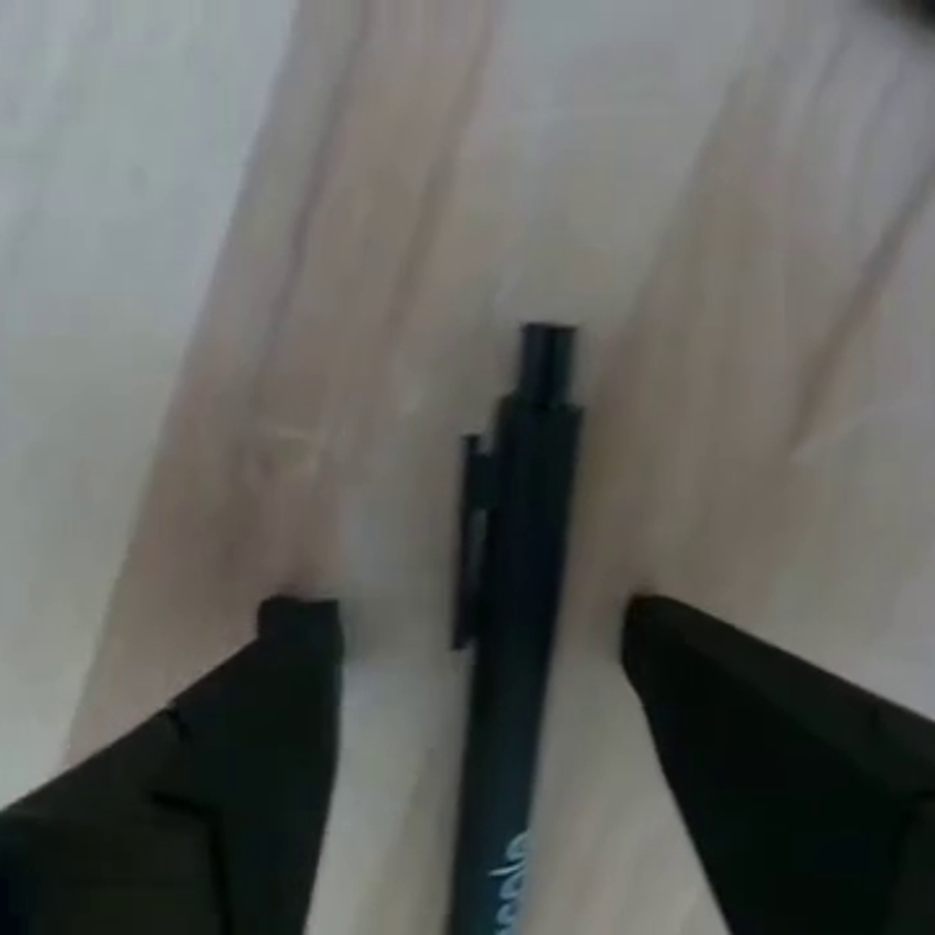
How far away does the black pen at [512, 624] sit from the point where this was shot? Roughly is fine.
76 mm

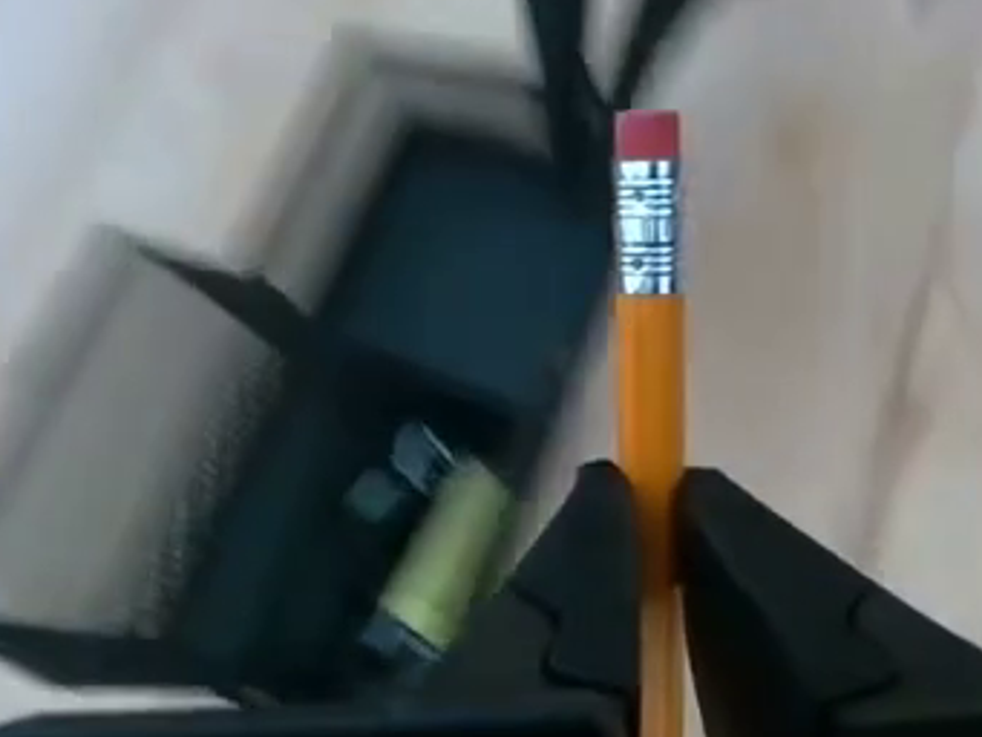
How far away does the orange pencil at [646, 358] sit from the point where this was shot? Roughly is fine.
98 mm

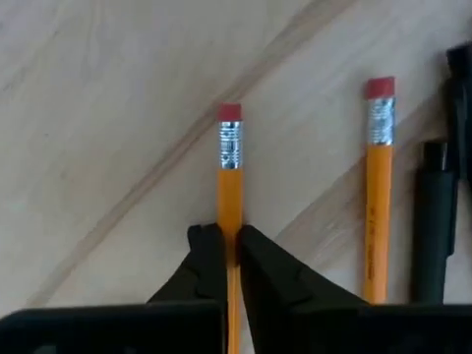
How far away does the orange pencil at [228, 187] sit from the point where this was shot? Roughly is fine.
95 mm

